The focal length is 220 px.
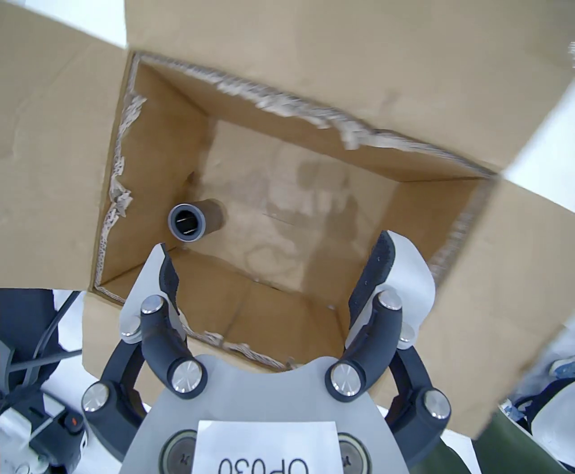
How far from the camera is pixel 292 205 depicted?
32.6cm

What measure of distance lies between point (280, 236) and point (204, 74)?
0.747 feet

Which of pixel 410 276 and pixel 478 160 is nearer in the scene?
pixel 410 276

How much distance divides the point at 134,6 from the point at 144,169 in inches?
5.49

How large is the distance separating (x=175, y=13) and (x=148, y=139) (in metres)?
0.118

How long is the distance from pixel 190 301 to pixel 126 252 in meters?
0.092

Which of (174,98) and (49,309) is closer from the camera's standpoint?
(174,98)

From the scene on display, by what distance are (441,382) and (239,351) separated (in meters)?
0.196

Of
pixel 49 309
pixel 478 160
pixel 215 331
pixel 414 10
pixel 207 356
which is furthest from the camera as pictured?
pixel 49 309

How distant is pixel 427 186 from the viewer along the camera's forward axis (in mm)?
222

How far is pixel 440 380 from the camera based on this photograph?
0.188 m

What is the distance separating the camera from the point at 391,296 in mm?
77

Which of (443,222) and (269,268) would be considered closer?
(443,222)

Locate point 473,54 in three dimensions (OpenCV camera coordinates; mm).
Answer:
(114, -103, 109)

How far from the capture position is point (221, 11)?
5.14 inches

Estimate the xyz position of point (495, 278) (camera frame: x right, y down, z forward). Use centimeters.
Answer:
(17.8, 3.8, 16.1)

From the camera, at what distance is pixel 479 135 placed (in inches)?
5.19

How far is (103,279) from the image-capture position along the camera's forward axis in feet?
0.729

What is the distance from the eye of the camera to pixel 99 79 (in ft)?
0.529

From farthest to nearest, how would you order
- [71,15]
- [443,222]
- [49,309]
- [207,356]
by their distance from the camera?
[49,309] → [71,15] → [443,222] → [207,356]

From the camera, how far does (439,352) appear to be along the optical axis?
0.182 m

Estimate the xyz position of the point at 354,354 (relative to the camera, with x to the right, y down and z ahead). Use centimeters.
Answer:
(2.4, 3.8, 6.5)

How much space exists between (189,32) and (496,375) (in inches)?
15.02
